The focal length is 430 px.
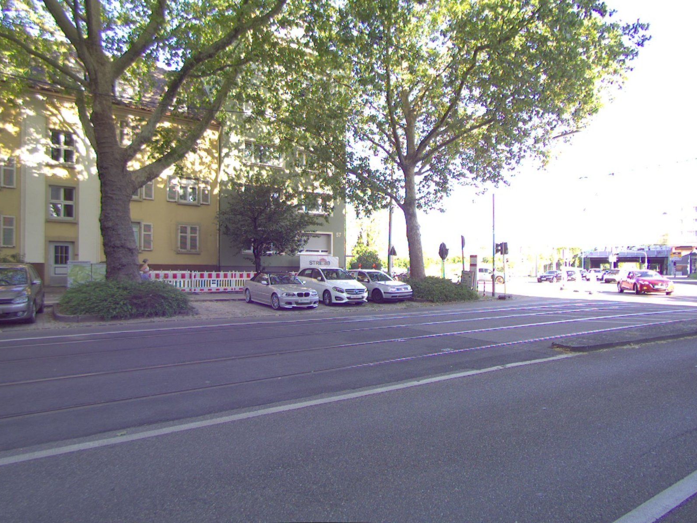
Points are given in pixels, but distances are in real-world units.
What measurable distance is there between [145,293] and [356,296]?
26.8ft

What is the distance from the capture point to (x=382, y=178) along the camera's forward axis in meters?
21.1

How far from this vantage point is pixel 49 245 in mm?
22264

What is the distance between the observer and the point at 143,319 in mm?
12041

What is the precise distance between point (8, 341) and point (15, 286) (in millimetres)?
4304

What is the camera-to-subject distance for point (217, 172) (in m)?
27.6

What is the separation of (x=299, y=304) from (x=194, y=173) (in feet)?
48.0

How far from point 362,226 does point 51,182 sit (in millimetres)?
47368

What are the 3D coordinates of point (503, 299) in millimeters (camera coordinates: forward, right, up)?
(19655, 6937, -1630)

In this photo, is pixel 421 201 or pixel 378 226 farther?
pixel 378 226

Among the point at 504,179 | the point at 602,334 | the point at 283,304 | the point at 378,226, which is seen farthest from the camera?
the point at 378,226

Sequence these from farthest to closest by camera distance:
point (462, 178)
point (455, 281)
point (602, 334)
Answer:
point (462, 178)
point (455, 281)
point (602, 334)

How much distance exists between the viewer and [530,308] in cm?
1528

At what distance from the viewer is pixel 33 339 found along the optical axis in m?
7.72

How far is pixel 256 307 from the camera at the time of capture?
15.3 m

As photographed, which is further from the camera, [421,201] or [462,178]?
[462,178]

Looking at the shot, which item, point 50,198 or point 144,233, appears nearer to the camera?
point 50,198

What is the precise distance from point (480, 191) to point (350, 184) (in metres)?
10.6

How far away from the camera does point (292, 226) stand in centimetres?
2588

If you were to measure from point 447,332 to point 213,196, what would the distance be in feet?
71.8

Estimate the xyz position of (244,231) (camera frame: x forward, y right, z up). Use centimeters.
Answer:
(2379, -586, 164)

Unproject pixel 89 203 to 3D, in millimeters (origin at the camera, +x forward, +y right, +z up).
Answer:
(23150, -14391, 3098)

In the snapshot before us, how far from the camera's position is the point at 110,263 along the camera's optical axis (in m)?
13.7
